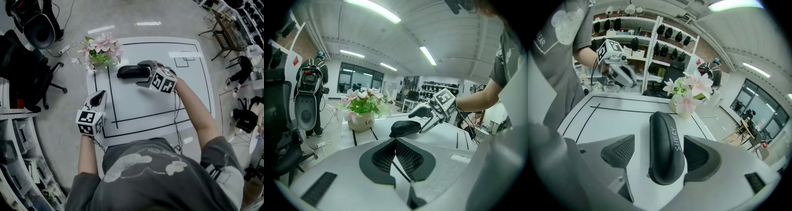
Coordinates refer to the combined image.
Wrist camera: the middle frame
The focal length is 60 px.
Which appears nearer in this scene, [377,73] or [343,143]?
[343,143]

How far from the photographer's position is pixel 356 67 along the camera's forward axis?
3594 mm

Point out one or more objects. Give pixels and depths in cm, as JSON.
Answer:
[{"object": "case", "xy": [406, 127], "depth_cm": 23.7}]

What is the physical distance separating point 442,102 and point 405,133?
184 millimetres

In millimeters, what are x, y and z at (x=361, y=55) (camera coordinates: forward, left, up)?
(2272, 1624, 2413)

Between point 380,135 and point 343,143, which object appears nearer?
point 343,143

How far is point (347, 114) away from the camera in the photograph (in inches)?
7.29

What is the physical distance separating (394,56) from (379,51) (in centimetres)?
79.7

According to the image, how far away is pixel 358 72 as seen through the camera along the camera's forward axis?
3.79 metres

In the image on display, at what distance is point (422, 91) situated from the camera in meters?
3.37

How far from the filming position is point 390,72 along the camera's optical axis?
495.4 centimetres

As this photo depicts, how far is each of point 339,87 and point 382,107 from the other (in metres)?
4.97

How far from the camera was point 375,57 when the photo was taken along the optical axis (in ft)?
9.86

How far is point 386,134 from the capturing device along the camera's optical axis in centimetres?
25.7

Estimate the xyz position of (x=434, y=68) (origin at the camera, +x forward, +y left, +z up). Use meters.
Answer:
(2.870, -2.222, 2.102)

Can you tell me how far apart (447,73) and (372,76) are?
5126 millimetres

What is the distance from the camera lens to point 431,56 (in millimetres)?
1652

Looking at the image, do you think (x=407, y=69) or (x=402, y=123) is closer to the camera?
(x=402, y=123)
